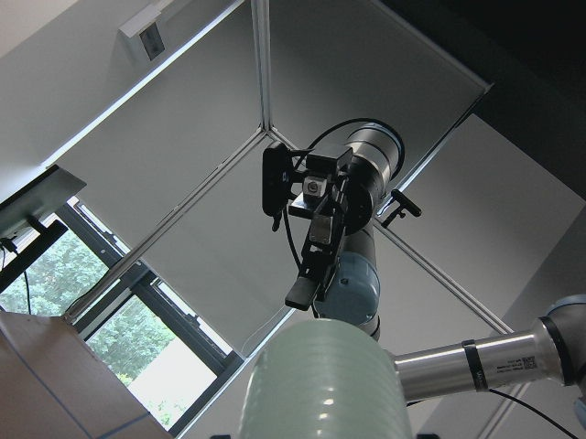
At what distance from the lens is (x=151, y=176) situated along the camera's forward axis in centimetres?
272.7

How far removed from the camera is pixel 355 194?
0.463 m

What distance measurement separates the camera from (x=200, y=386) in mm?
2564

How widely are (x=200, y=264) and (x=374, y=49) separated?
2.004 m

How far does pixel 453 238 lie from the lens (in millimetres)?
2734

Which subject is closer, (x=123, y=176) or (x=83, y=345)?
(x=83, y=345)

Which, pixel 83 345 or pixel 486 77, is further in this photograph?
pixel 486 77

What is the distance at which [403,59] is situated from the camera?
314.5 cm

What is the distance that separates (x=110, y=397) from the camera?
112.0 cm

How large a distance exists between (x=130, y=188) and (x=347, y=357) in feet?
9.054

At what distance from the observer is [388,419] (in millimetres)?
140

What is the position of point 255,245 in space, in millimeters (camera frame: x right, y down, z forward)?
(-236, 151, 2638)

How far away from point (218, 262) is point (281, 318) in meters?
0.513

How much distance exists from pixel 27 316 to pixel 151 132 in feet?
6.200

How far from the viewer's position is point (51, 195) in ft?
3.463

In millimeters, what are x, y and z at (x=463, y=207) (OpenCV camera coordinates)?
(1128, -94, 2808)

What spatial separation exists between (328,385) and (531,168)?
10.743 ft

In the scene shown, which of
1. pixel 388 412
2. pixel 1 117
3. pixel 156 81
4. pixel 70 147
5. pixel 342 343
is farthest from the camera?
pixel 156 81

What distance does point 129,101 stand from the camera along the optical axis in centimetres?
283.0

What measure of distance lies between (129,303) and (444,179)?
7.217 ft

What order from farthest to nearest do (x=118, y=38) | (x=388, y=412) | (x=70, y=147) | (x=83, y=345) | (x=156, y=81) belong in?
(x=156, y=81) → (x=70, y=147) → (x=118, y=38) → (x=83, y=345) → (x=388, y=412)

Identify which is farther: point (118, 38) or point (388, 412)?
point (118, 38)

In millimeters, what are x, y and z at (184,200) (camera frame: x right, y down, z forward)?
(-360, -68, 1411)
